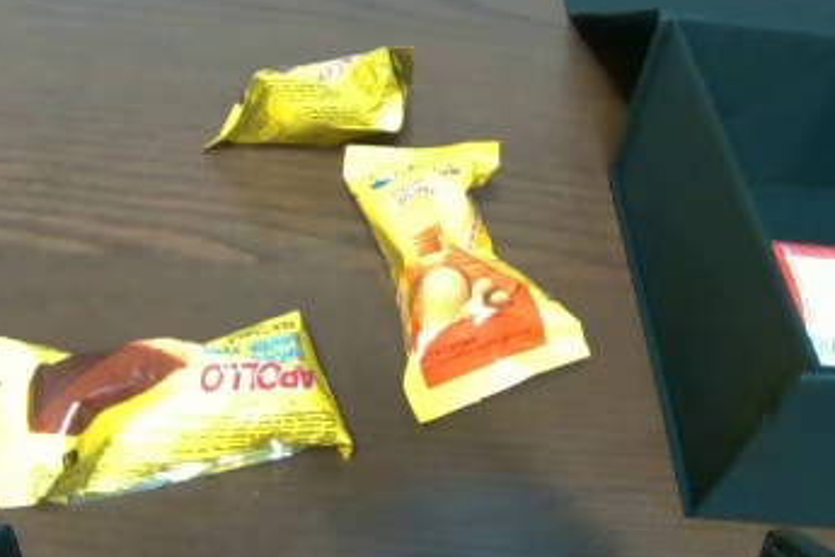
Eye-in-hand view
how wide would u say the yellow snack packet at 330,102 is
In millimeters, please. 36
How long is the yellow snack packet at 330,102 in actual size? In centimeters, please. 8.5
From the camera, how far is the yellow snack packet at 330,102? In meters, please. 0.358
